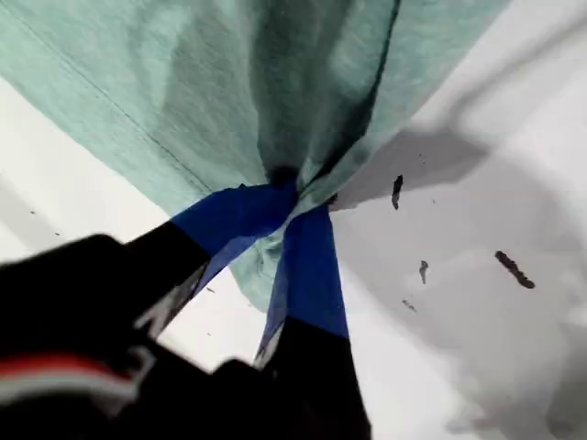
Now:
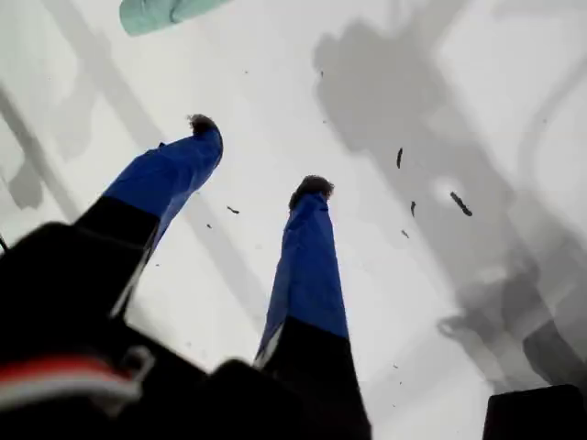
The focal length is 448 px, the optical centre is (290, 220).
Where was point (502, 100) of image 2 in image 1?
[524, 104]
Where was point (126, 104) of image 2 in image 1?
out of view
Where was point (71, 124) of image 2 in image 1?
out of view
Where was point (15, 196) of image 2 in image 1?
out of view
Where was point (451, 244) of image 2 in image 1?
[439, 315]
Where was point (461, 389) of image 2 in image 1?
out of view
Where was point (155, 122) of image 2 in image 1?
out of view
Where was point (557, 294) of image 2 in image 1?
out of view
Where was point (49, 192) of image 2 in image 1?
out of view
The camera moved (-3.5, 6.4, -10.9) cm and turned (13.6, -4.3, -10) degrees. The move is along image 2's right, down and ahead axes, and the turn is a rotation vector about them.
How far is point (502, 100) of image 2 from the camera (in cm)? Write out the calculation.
In image 1: (524, 104)
Lens distortion: small
With the camera's turn undone = (524, 104) rotated by (-13.6, 4.3, 10) degrees = (571, 256)
Shift in y = 256 - 100 = 156 px
Pixels from centre = 256 - 220 = 36 px
Depth = (focal length · move down - pixels from centre · move ahead) / shift = (448 · 6.4 - 36 · (-10.9)) / 156 = (2867.2 - (-392.4)) / 156 = 3259.6 / 156 = 20.9 cm
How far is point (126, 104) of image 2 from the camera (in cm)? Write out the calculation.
In image 1: out of view, so can't triangulate
Depth by eye ≈ 34.0 cm
